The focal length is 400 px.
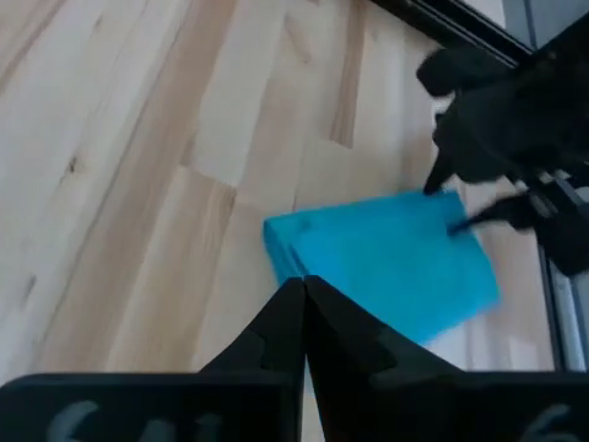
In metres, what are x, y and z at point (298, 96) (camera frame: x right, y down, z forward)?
(0.003, -0.106, 0.342)

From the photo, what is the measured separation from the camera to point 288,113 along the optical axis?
1.080 feet

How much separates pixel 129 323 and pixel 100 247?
4.7cm

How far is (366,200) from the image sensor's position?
1.093 feet

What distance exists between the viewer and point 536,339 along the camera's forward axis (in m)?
0.37

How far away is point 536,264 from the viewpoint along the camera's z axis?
16.28 inches

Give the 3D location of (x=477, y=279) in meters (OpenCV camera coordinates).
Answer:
(0.149, 0.048, 0.336)

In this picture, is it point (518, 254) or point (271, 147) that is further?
point (518, 254)

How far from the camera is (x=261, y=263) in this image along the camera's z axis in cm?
26.5

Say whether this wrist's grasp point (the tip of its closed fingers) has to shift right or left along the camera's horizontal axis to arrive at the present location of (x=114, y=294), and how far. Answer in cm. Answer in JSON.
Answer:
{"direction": "left", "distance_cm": 10.2}

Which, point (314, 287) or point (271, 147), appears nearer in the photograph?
point (314, 287)

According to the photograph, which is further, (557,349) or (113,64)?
(557,349)

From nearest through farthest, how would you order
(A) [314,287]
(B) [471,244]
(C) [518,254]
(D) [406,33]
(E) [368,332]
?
(E) [368,332], (A) [314,287], (B) [471,244], (C) [518,254], (D) [406,33]

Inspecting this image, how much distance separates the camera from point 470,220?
325mm

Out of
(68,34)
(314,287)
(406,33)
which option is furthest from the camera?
(406,33)

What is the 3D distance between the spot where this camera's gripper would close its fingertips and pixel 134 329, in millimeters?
142

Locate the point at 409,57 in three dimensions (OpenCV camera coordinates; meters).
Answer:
(0.125, -0.180, 0.447)

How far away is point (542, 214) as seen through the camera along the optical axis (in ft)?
0.89

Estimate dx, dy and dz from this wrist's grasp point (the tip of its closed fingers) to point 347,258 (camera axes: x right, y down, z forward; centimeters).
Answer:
(3.5, 0.6, 17.0)

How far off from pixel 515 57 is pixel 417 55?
16.8cm

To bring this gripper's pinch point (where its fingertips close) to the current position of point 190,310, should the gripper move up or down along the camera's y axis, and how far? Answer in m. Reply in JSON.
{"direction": "down", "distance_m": 0.033}

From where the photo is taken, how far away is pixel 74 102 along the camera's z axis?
0.24 meters

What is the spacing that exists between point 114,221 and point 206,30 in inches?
7.28

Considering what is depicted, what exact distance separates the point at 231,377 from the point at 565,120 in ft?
0.89

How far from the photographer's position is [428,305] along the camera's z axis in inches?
11.86

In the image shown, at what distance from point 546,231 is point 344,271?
0.424ft

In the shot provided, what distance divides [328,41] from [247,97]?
0.13m
